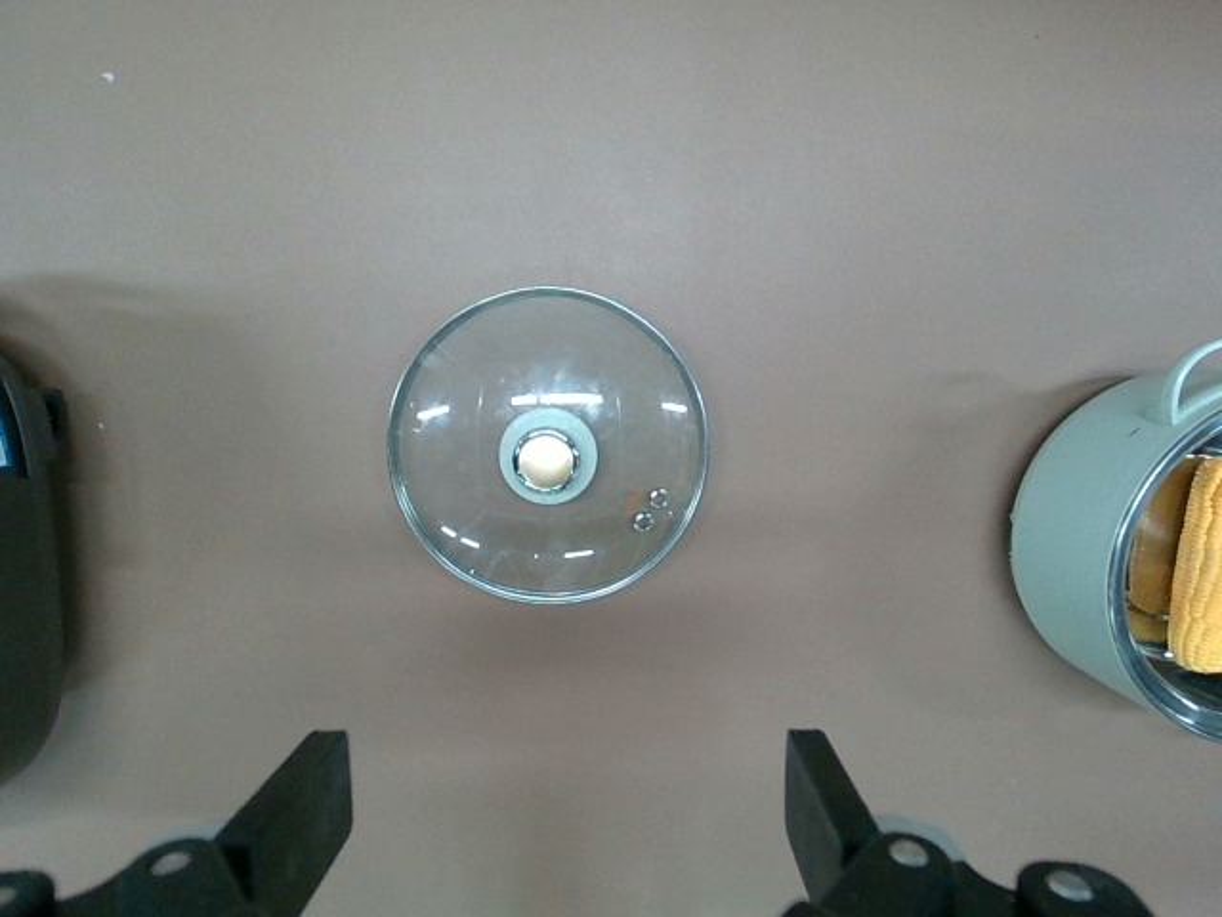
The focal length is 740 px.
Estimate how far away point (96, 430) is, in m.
0.549
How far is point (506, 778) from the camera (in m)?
0.601
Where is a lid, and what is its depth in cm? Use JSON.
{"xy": [548, 434], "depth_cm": 52.0}
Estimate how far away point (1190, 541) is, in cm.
49.1
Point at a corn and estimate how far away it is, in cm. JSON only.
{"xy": [1194, 639], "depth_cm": 49.2}
